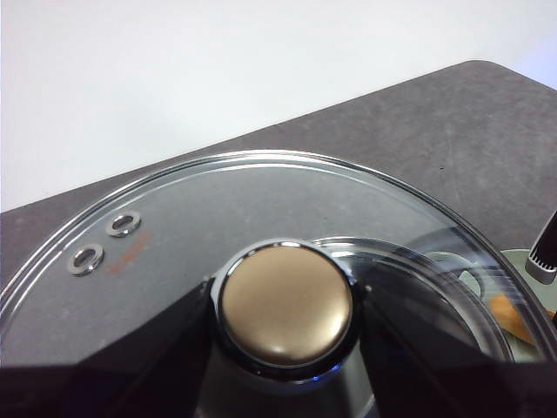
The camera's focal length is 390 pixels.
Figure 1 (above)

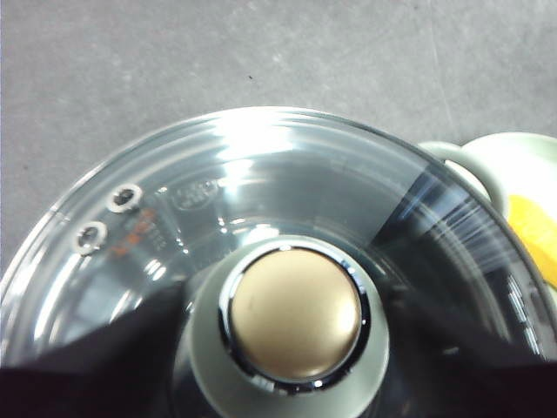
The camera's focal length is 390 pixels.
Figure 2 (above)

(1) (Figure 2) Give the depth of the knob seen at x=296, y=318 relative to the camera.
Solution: 8.0 centimeters
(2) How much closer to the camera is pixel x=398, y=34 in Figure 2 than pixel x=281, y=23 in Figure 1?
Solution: 25.9 centimeters
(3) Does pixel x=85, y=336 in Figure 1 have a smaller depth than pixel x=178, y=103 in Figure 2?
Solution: yep
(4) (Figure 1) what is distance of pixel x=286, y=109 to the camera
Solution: 82.9 centimeters
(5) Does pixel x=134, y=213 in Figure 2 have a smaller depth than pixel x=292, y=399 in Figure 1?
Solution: nope
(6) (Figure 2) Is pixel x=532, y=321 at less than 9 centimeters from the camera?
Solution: nope
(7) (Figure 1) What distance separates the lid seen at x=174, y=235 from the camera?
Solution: 18.4 centimeters
